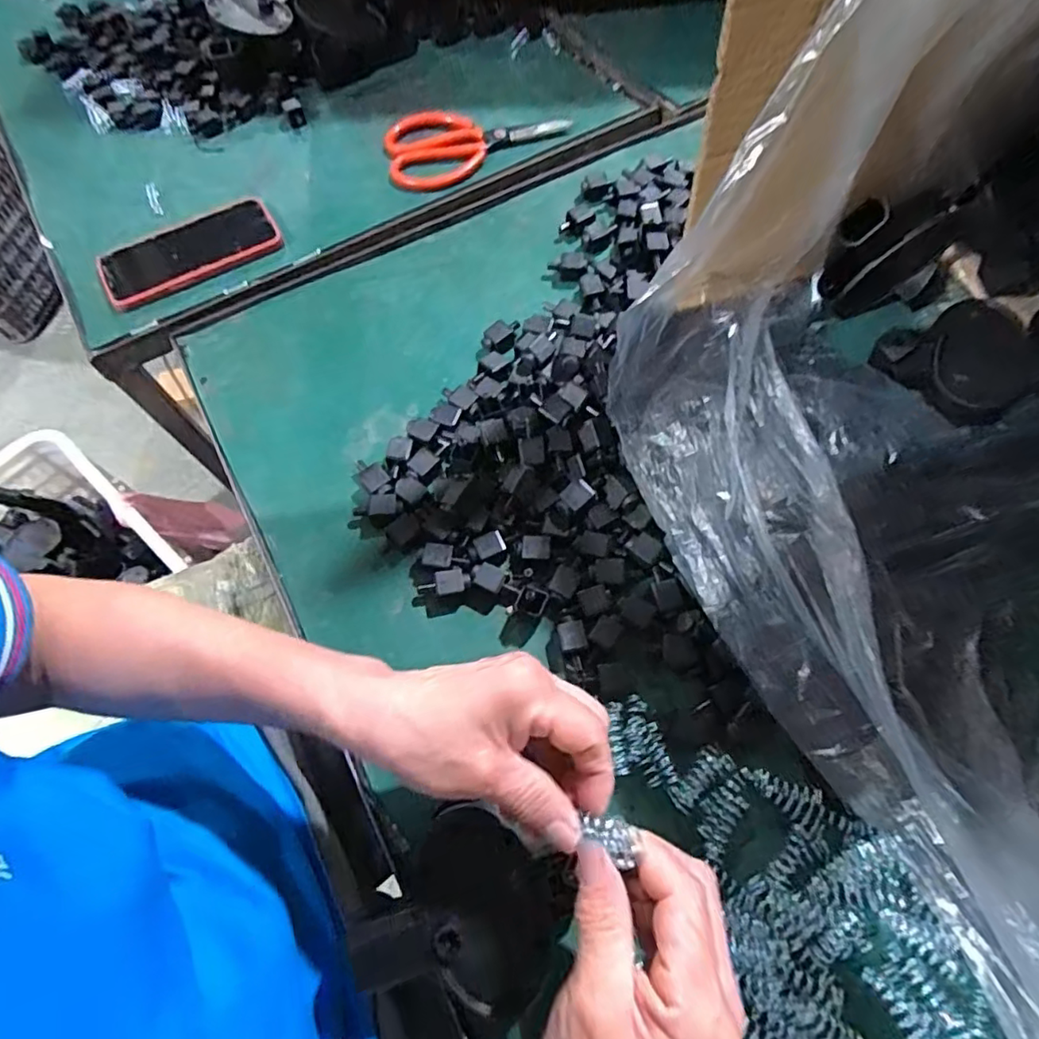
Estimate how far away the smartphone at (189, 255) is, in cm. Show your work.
Edge pixels: (103, 289), (274, 220)
Actual span parallel to the image plane ≈ 17.1 cm
Span in pixels = √((274 - 103)² + (289 - 220)²) = 184 px
Focal length ≈ 580 px
Depth = focal length · actual span / span in pixels = 580 · 17.1 / 184 = 53.9 cm
